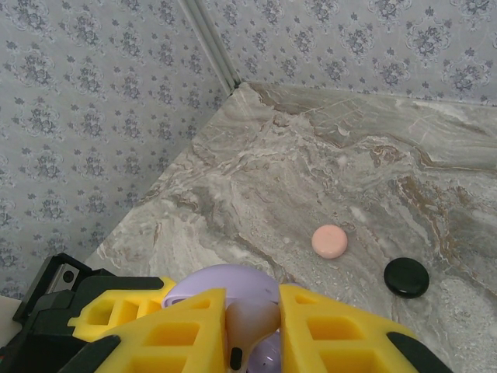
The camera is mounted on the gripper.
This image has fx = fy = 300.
(1) Horizontally speaking, does the pink round case at x=330, y=240 need to move left or right to be in the middle of the image?
Solution: Left
(2) relative to the pink round case at x=330, y=240, is the black round case at x=406, y=277 left or right in the picture?
Solution: Right
(3) Can you tell me if the pink round case at x=330, y=240 is too wide for a gripper that opens to 3 cm?
Solution: Yes
